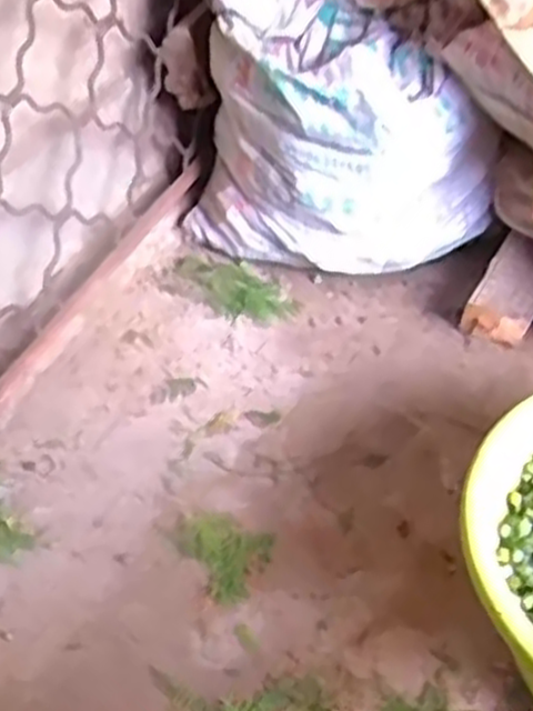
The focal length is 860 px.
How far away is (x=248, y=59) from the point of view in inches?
43.81

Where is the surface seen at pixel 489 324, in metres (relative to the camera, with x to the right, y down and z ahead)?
(0.308, -0.041, 1.202)

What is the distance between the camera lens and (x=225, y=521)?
0.987 meters

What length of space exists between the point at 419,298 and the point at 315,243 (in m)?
0.179

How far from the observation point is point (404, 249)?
1.249 meters

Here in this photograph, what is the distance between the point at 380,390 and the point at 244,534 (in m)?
0.288

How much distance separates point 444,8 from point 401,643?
77.7cm

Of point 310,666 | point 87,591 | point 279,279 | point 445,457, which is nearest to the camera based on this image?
point 310,666

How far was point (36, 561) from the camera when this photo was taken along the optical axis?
3.175 feet

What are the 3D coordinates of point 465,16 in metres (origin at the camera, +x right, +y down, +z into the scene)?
(0.236, -0.397, 1.069)

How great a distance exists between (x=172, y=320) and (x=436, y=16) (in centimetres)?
52.5

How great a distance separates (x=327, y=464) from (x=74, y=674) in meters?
0.386

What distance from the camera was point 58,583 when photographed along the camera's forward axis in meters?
0.942

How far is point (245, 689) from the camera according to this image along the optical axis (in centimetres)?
82.5

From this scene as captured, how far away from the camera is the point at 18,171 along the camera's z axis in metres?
1.209

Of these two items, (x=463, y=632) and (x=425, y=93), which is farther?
(x=425, y=93)

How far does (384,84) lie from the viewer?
1.067 m

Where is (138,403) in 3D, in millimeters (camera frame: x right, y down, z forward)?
(-168, 65, 1140)

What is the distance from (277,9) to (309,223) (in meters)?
0.269

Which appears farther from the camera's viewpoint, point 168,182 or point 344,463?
point 168,182

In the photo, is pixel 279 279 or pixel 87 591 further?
pixel 279 279

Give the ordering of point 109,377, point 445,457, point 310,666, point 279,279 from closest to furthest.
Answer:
point 310,666 → point 445,457 → point 109,377 → point 279,279

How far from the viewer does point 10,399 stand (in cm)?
112.2
